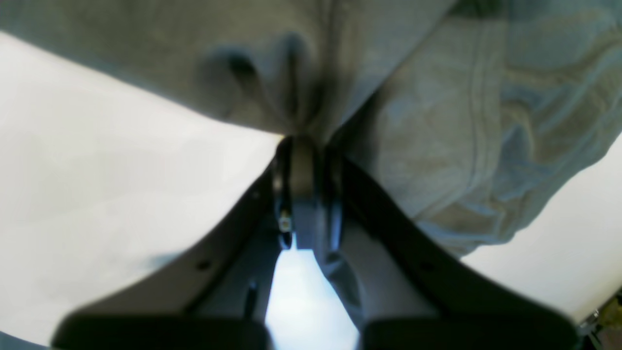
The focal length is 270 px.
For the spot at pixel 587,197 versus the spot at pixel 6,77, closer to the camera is the spot at pixel 6,77.
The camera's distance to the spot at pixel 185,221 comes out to 122 mm.
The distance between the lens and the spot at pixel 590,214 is 276 mm.
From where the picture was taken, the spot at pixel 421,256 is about 61 mm away.
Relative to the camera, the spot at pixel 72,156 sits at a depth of 91 mm.
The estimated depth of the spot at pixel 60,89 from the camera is 78 mm.
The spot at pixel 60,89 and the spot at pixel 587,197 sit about 379 mm from each other.
